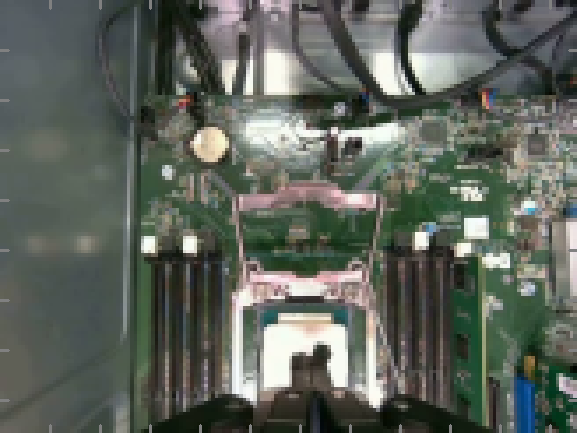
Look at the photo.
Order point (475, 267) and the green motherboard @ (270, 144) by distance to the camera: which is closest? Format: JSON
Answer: {"answer": "point (475, 267)"}
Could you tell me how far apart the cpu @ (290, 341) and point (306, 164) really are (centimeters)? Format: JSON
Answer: {"answer_cm": 9.5}
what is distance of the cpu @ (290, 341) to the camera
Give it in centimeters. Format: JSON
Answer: {"answer_cm": 18.2}
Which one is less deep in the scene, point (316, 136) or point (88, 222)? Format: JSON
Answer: {"answer": "point (88, 222)"}
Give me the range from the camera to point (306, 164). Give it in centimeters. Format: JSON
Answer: {"answer_cm": 19.8}
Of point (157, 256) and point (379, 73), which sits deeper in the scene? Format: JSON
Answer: {"answer": "point (379, 73)"}
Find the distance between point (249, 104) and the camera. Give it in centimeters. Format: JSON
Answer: {"answer_cm": 20.0}
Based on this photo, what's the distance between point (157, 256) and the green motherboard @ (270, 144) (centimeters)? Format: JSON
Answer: {"answer_cm": 8.5}
